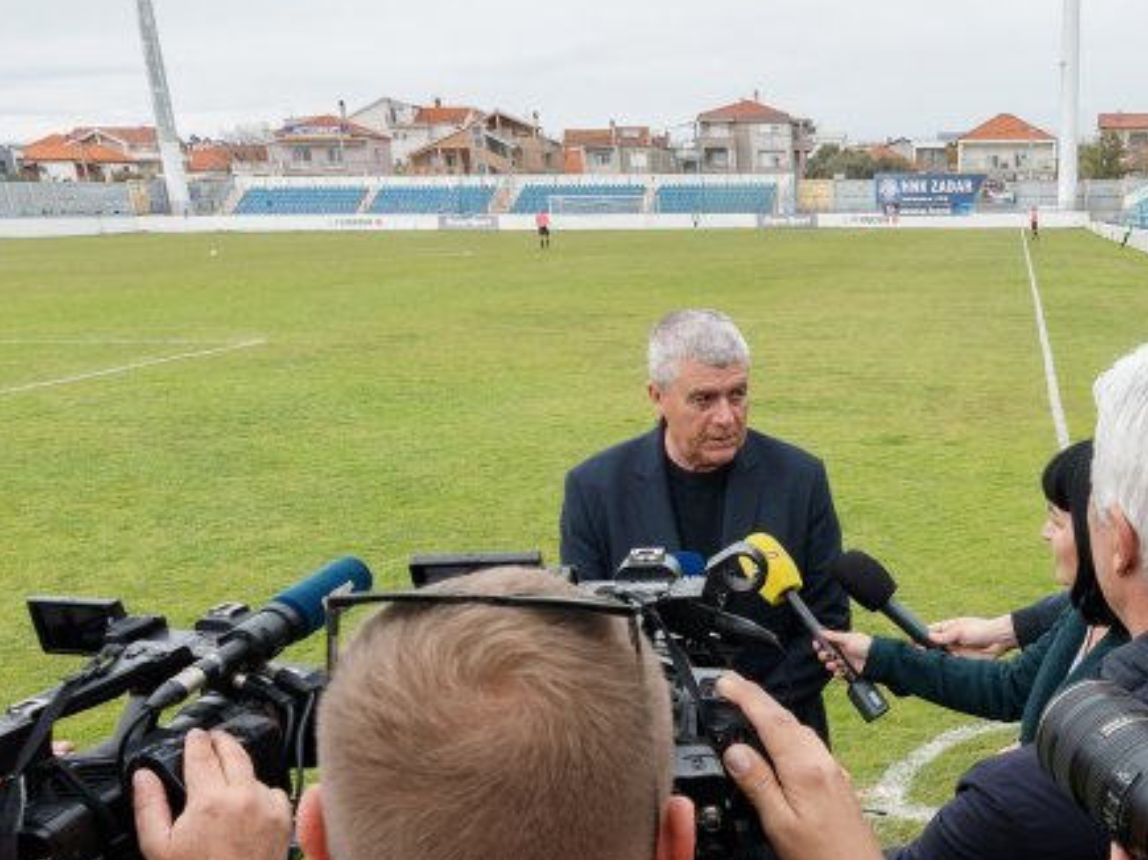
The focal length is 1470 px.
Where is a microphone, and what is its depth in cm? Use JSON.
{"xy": [265, 631], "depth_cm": 108.5}
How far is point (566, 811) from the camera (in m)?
0.663
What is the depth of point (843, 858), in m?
0.819
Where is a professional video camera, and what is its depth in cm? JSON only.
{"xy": [83, 805], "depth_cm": 92.7}
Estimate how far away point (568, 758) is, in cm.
66.3
